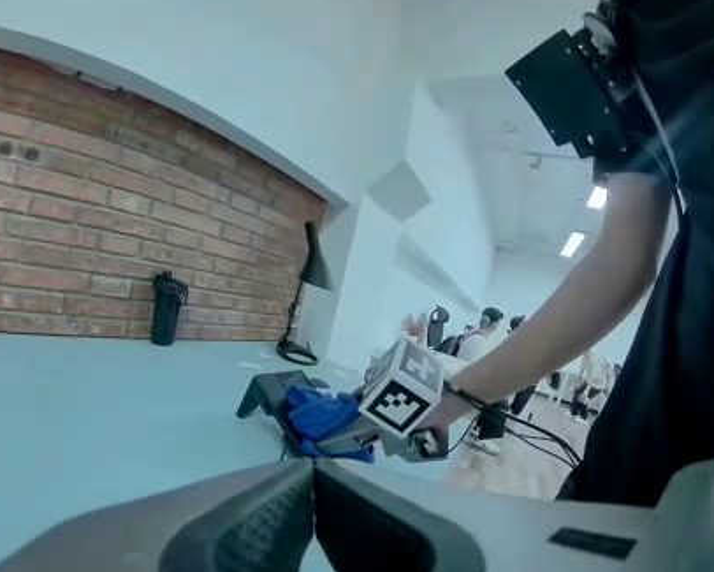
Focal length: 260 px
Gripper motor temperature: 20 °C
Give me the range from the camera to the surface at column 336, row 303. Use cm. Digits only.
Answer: 113.7
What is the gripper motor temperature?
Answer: 20 °C
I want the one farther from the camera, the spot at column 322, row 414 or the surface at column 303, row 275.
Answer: surface at column 303, row 275
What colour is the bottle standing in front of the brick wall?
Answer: Black
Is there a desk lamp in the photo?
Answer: Yes, there is.
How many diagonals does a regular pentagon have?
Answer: A regular pentagon has five diagonals.
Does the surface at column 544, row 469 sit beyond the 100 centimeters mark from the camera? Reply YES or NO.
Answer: YES
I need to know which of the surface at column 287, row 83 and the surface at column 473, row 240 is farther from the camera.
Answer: surface at column 473, row 240
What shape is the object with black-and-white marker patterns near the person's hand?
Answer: A cube
